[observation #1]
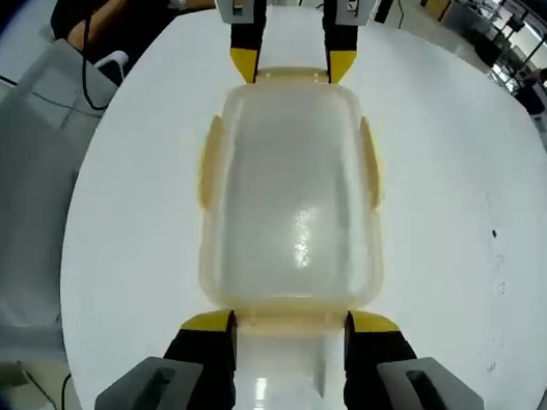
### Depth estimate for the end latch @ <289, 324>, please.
It's about 10.5 cm away.

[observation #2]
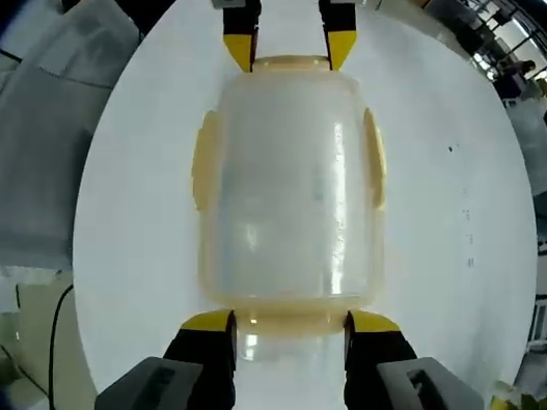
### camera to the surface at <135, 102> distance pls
Estimated at 24.7 cm.

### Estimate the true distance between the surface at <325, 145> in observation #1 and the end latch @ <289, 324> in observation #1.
It's about 15.4 cm.

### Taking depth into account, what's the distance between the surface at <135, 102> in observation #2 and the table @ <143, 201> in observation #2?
Looks like 15.7 cm.

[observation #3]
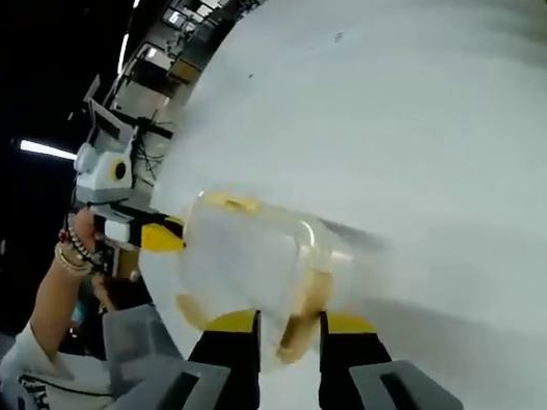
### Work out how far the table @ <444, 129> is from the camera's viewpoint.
13.5 cm or so.

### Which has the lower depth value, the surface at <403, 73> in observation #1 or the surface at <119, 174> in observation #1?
The surface at <119, 174> in observation #1.

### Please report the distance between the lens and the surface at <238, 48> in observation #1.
I'd estimate 13.0 cm.

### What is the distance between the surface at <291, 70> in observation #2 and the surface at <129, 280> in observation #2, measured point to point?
Roughly 26.6 cm in a straight line.

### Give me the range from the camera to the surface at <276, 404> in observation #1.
The depth is 14.2 cm.

